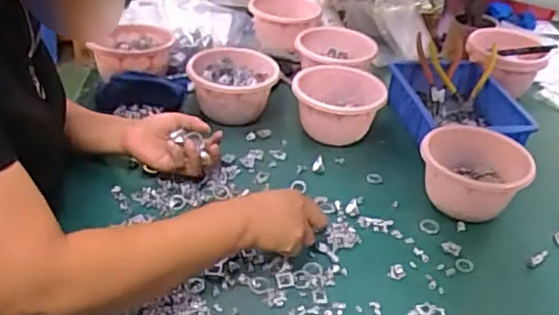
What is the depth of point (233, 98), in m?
0.96
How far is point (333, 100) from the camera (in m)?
0.94
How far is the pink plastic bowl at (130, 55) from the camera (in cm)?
104.0
